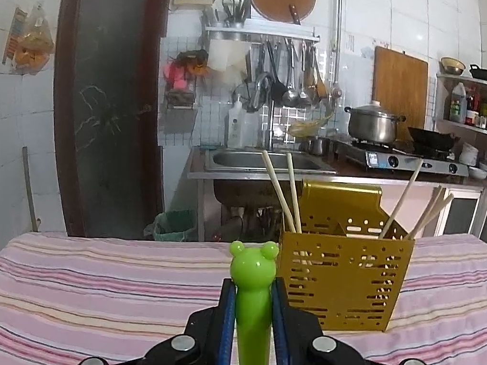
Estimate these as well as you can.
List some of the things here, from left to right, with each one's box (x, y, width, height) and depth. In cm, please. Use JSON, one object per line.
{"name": "green trash bin", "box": [144, 210, 53, 32], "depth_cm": 152.4}
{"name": "metal sink", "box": [207, 149, 128, 25], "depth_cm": 125.9}
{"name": "white soap bottle", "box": [226, 98, 19, 50], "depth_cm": 147.4}
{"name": "gold perforated basket", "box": [278, 183, 136, 148], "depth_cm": 31.3}
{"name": "gas stove", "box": [337, 141, 131, 36], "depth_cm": 122.7}
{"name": "silver cooking pot", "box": [345, 100, 61, 44], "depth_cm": 125.1}
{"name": "wooden cutting board", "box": [372, 47, 56, 94], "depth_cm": 156.5}
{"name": "black wok", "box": [408, 127, 52, 25], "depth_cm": 132.8}

